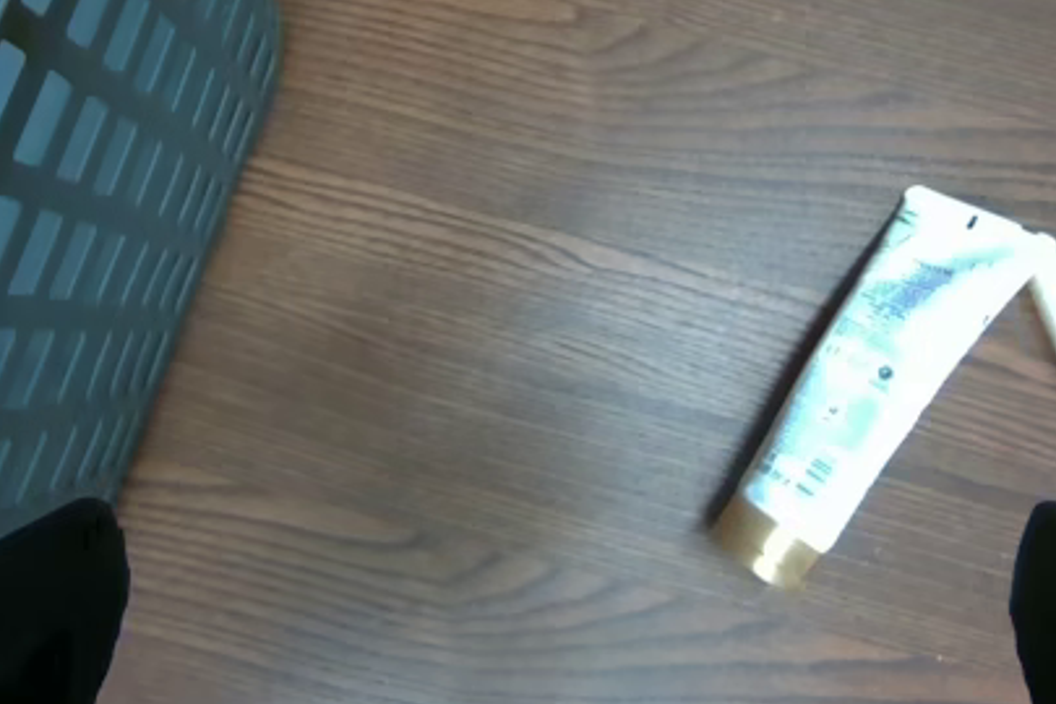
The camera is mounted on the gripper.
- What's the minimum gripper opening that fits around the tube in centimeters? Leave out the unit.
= 5.5
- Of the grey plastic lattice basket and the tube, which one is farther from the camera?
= tube
